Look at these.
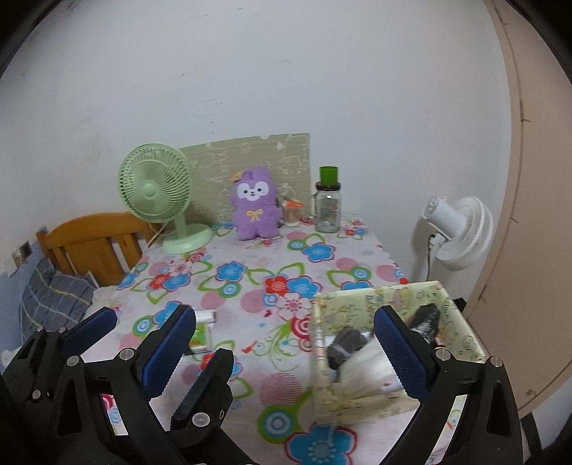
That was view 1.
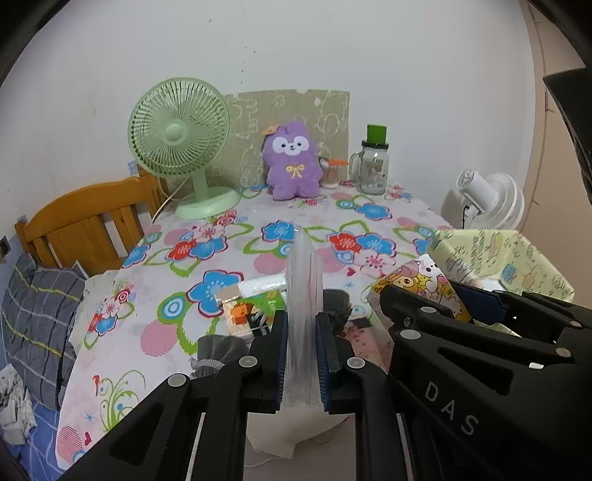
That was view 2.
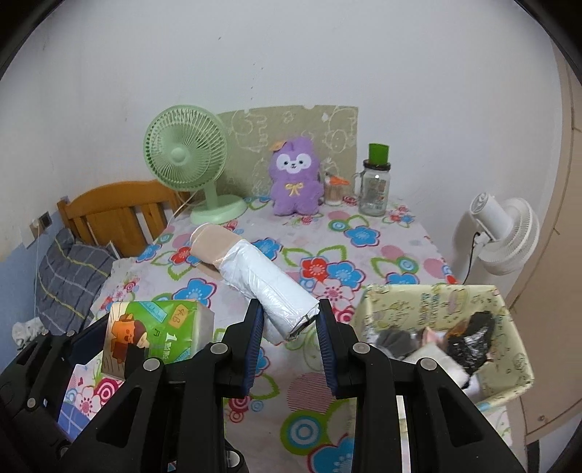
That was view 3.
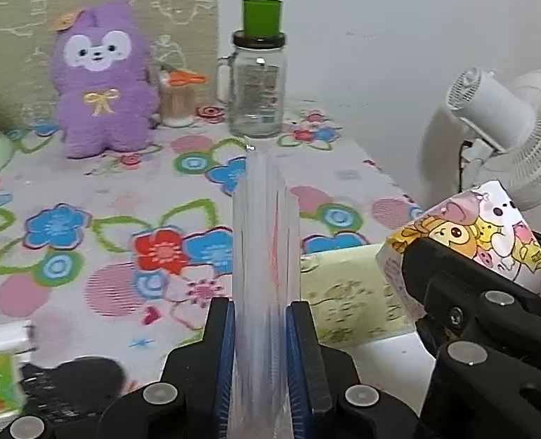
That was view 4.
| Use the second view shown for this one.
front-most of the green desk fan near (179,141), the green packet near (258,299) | The green packet. |
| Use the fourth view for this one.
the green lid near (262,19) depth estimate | 0.511 m. |
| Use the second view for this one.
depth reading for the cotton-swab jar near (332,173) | 0.611 m. |
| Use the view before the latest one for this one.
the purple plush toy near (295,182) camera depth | 0.552 m. |
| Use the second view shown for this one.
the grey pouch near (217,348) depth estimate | 0.189 m. |
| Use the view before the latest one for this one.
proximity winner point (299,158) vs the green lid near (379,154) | The green lid near (379,154). |
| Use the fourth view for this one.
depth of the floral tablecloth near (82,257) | 0.376 m. |
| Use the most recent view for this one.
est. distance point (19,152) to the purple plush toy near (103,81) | 0.169 m. |
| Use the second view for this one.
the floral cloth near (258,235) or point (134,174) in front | The floral cloth near (258,235). |
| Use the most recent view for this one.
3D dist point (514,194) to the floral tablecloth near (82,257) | 0.685 m. |
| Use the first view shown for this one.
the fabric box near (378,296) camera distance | 0.276 m. |
